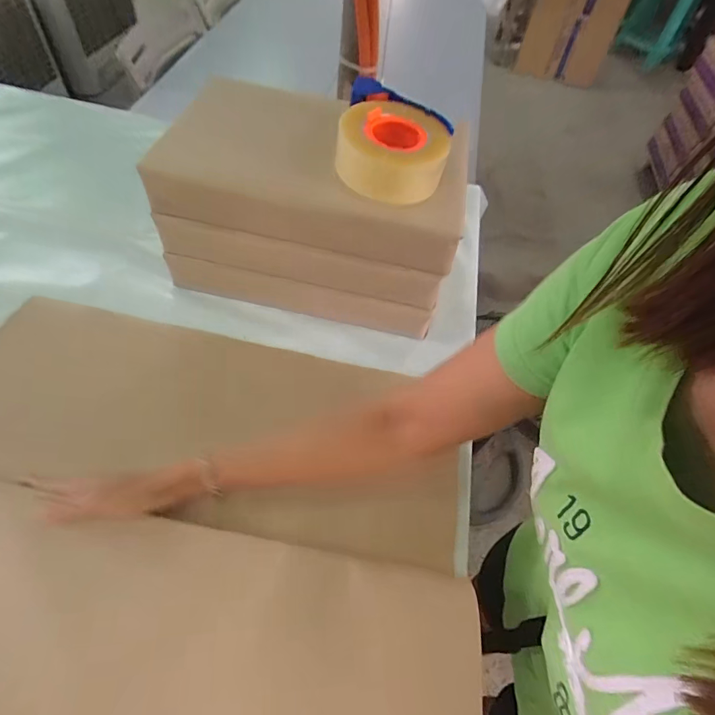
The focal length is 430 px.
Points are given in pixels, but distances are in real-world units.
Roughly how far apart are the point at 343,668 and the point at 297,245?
0.437m

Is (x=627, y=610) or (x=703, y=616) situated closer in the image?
(x=703, y=616)

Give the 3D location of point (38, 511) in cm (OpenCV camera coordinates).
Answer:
(-29.1, 14.1, 38.9)

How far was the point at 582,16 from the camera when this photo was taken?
1968 mm

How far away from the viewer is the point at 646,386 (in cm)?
20.8

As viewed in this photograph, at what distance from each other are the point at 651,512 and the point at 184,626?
0.354 meters

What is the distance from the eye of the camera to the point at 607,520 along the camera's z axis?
0.765 ft

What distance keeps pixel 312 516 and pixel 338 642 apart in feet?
0.461

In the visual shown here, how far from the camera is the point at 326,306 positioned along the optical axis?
0.601 meters

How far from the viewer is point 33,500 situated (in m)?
0.394

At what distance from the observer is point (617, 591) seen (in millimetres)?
230

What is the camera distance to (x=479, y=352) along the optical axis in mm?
331

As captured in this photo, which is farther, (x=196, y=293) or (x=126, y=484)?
(x=196, y=293)

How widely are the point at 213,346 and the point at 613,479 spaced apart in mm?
487

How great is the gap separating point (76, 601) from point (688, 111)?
2212 mm

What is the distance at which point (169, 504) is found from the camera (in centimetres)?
40.4

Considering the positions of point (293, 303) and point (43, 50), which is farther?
point (43, 50)

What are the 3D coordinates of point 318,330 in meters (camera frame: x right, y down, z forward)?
(-0.057, -0.039, 0.614)

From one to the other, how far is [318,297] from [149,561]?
0.364m

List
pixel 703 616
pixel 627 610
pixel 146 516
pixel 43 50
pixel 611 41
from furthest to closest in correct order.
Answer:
pixel 611 41
pixel 43 50
pixel 146 516
pixel 627 610
pixel 703 616

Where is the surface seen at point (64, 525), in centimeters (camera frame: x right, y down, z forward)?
(-26.5, 15.2, 38.6)

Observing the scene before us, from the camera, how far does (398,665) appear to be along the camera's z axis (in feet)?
1.139

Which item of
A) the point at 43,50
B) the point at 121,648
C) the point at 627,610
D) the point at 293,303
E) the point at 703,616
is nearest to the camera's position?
the point at 703,616
